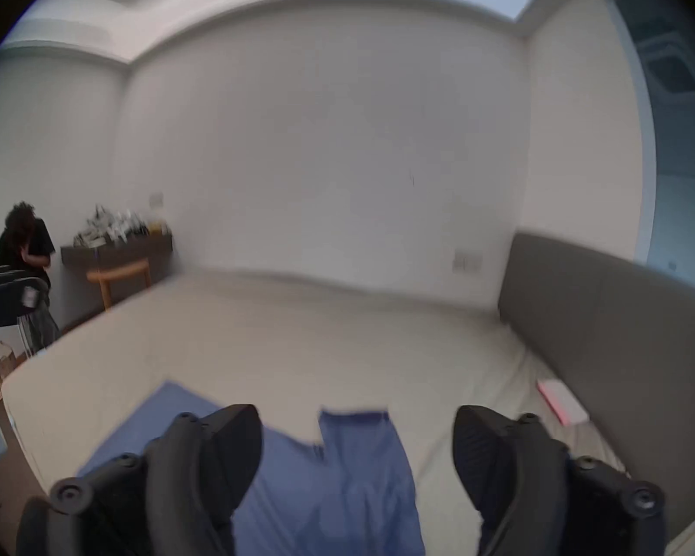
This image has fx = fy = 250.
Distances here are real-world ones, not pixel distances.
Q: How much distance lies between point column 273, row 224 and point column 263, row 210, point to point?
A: Close to 10.2 centimetres.
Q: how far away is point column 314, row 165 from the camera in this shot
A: It's about 130.4 centimetres away.
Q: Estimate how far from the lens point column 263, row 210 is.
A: It's roughly 140.8 centimetres from the lens.
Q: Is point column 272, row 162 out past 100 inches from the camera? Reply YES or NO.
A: NO
